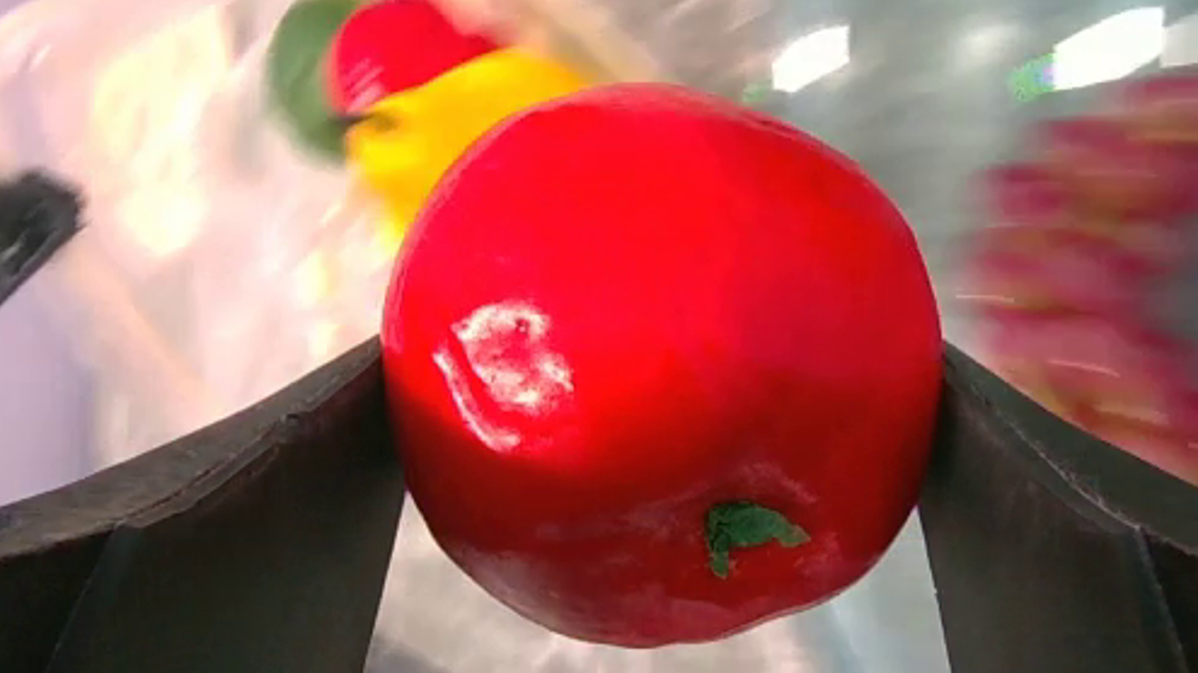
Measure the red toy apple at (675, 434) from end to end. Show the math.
Real size ≈ 7.0 cm
Edges: (622, 87), (707, 640)
Apparent size = √((707 - 622)² + (640 - 87)²) = 559 px
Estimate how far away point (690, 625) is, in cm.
11.4
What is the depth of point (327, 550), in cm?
11.0
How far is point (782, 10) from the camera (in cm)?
30.8
